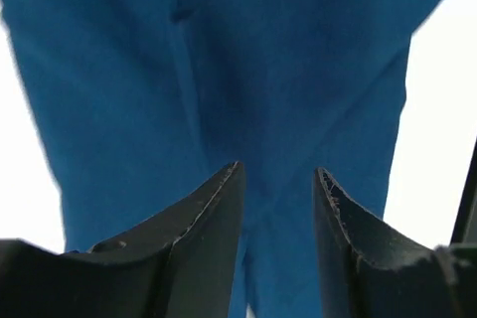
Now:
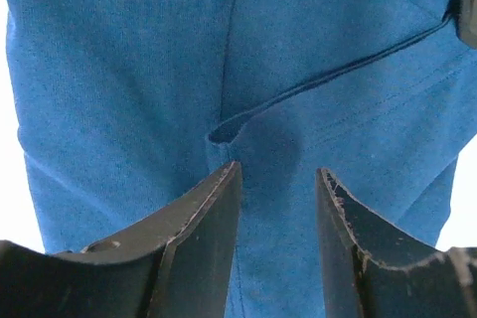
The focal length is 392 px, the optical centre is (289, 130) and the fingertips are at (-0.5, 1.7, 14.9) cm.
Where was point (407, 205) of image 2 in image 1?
[362, 89]
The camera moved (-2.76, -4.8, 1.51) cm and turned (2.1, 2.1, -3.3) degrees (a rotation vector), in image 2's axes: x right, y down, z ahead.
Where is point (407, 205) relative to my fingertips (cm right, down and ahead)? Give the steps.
In image 1: (362, 89)
Lens distortion: small
Without the rotation = (362, 89) rotated by (-2.1, -2.1, 3.3) degrees = (349, 107)
Parallax in y = 107 − 205 = -98 px
Pixels from centre = 107 − 130 = -23 px
Depth = (focal length × move down − pixels from centre × move ahead) / parallax = (392 × (-4.8) − (-23) × 1.51) / (-98) = (-1881.6 − (-34.73)) / (-98) = -1846.87 / (-98) = 18.8 cm
Right of the camera = (x − centre x) × depth / focal length = (407 − 289) × 18.8 / 392 = 5.7 cm
Down from the camera = (y − centre y) × depth / focal length = (205 − 130) × 18.8 / 392 = 3.6 cm
Offset = (right, down, depth) − fingertips = (5.7, 3.6, 18.8) − (-0.5, 1.7, 14.9) = (6.2, 1.9, 3.9) cm
Between the fingers? no
